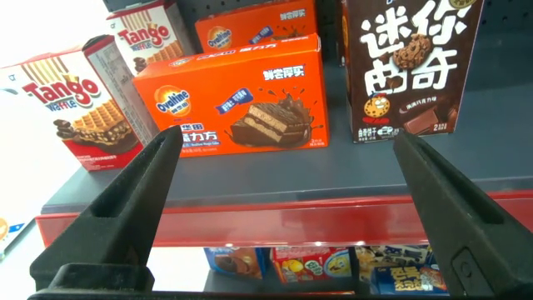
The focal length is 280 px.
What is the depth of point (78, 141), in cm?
28.9
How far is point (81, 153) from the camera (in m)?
0.302
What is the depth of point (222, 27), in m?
0.394
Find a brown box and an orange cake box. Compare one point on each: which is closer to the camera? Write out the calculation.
Brown box: at (410, 38), depth ≈ 20.3 cm
Orange cake box: at (241, 95), depth ≈ 25.3 cm
Depths: 20.3 < 25.3
Closer to the camera: brown box
